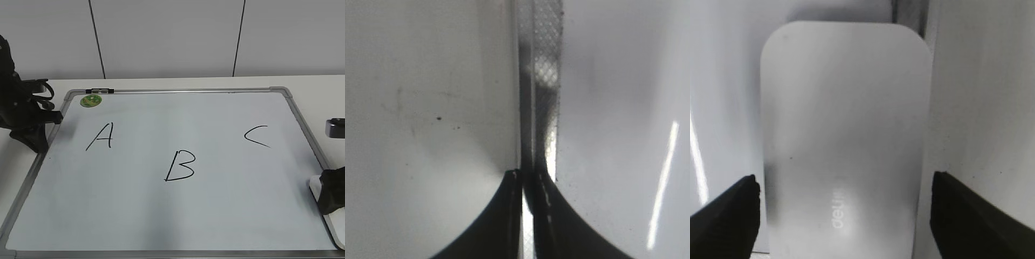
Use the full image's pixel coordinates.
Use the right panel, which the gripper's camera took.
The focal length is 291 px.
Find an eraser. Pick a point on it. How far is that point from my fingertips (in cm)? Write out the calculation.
Where the fingertips would meet: at (844, 193), depth ≈ 12.1 cm
Eraser: at (843, 154), depth ≈ 10.9 cm
Forward = object depth − fingertip depth = 10.9 − 12.1 = -1.2 cm
Right of the fingertips ≈ 0.0 cm
Down from the fingertips ≈ -1.7 cm
Total distance = √(forward² + right² + down²) = √((-1.2)² + 0.0² + (-1.7)²) = 2.1 cm
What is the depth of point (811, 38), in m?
0.103
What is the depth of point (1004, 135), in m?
0.147
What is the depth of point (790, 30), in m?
0.103
